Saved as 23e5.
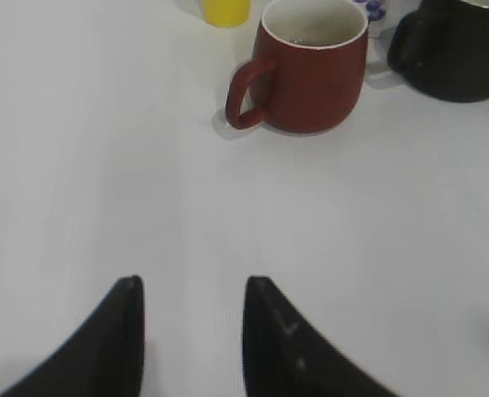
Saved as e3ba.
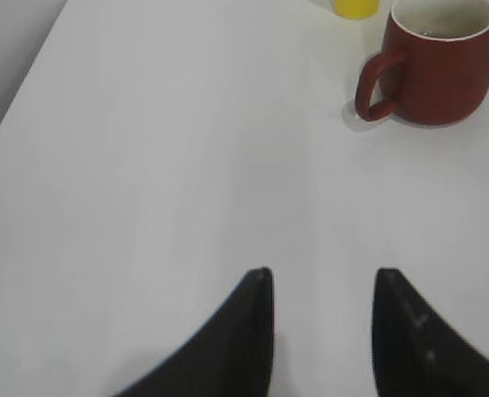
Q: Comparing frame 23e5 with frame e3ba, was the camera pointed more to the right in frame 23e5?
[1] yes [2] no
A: [1] yes
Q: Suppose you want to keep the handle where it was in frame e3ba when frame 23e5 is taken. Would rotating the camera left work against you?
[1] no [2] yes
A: [1] no
